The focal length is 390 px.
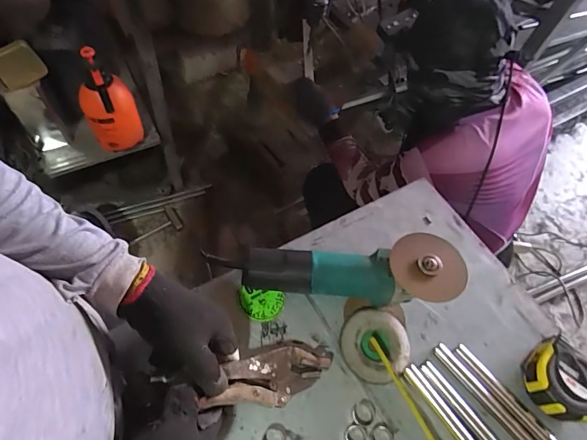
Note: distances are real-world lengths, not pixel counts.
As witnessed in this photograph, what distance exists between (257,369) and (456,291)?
25.5 cm

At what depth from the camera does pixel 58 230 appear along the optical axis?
37.2 centimetres

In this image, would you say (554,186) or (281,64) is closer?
(281,64)

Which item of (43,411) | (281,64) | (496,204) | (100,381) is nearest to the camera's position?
(43,411)

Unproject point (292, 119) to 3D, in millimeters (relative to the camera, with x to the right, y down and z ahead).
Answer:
(-10, -463, 1786)

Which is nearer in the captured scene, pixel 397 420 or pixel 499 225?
pixel 397 420

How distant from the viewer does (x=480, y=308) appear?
57.9cm

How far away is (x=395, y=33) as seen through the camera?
35.34 inches

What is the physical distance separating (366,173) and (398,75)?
1.031 metres

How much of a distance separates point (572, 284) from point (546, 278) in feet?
0.377

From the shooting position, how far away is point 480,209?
2.902 ft

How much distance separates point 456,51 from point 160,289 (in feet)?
2.321

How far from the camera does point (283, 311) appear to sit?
1.794 ft

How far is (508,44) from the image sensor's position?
0.736m

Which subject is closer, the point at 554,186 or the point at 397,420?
the point at 397,420

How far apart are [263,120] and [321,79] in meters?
0.584

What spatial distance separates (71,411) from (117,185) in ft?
4.555

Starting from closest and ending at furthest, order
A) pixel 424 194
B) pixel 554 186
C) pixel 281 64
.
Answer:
pixel 424 194 → pixel 281 64 → pixel 554 186

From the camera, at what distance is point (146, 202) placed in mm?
1568

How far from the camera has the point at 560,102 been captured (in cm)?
216.3

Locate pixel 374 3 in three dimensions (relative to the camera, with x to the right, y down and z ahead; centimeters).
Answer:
(48.3, -131.7, 237.1)

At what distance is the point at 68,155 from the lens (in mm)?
1180

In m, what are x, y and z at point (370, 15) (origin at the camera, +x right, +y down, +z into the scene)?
(0.470, -1.279, 2.441)
